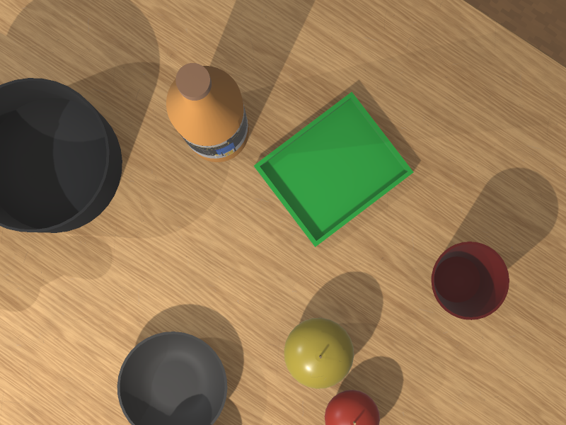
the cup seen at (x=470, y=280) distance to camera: 107.0 centimetres
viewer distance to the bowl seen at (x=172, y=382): 106.3 centimetres
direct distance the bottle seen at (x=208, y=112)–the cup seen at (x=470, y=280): 40.5 centimetres
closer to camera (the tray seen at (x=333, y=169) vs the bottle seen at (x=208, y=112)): the bottle
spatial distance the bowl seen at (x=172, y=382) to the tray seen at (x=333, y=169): 31.6 centimetres
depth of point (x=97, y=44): 108.9 centimetres
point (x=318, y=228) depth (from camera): 107.4 centimetres
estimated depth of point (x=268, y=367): 106.8 centimetres
